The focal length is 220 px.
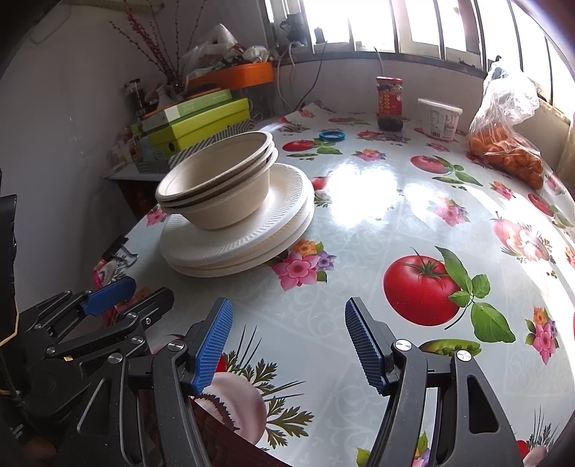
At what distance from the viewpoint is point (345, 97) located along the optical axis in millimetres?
587

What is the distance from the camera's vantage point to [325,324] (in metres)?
0.14

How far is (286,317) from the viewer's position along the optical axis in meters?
0.15

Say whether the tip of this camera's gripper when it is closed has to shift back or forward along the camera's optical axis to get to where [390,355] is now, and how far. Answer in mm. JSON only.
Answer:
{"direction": "back", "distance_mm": 61}

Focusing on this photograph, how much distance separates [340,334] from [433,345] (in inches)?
2.66

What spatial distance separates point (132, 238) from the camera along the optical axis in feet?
0.90

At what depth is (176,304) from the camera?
0.17 meters

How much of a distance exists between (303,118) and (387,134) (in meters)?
0.26

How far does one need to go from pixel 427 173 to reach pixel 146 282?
397 millimetres

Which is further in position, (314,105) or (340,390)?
(314,105)

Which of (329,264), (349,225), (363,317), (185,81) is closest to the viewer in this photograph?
(363,317)

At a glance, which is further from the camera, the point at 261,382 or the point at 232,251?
the point at 232,251

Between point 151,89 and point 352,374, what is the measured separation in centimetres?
116.3

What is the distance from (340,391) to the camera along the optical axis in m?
0.11

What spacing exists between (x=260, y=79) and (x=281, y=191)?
584mm

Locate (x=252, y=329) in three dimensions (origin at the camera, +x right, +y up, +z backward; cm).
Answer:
(-2.5, -6.1, -14.9)

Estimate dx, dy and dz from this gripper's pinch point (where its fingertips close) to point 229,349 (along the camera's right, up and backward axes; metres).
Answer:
(-0.041, -0.037, -0.010)

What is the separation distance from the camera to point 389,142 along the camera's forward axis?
374 mm

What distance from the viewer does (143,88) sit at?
690 mm

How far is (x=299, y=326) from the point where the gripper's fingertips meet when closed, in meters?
0.03

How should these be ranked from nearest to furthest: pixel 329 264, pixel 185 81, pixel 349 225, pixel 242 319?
pixel 242 319
pixel 329 264
pixel 349 225
pixel 185 81

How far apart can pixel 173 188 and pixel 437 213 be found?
297 millimetres

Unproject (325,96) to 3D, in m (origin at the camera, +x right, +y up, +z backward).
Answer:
(0.128, 0.495, -0.612)

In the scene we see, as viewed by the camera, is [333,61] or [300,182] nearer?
[300,182]

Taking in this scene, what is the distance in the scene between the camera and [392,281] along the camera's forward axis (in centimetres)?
15.8

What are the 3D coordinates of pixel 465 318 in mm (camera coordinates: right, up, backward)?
(133, -55, -119)

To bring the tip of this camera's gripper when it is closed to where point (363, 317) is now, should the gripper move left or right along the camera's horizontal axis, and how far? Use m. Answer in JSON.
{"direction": "right", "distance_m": 0.034}
